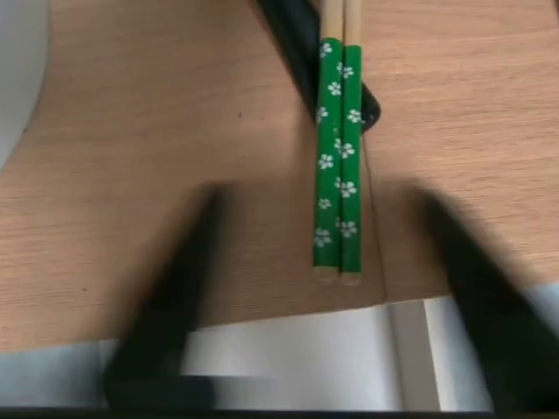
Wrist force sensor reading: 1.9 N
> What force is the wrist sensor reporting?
The wrist sensor is reporting 1.9 N.
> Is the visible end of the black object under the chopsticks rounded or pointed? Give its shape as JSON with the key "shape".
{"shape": "rounded"}
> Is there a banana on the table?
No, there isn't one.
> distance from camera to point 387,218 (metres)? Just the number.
0.135
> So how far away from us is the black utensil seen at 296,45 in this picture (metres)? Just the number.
0.134
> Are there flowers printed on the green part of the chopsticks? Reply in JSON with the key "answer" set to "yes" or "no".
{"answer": "yes"}
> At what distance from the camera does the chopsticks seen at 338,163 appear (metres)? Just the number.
0.117
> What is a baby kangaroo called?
A joey.
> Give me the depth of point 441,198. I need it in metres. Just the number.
0.128
